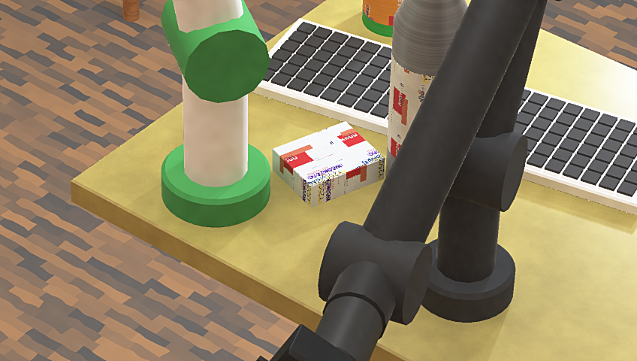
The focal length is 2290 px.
i need the depth for point (x=264, y=83) -> 2.36 metres
i need the depth for the box at (x=328, y=164) -> 2.24 metres
i need the depth for point (x=224, y=122) -> 2.15 metres
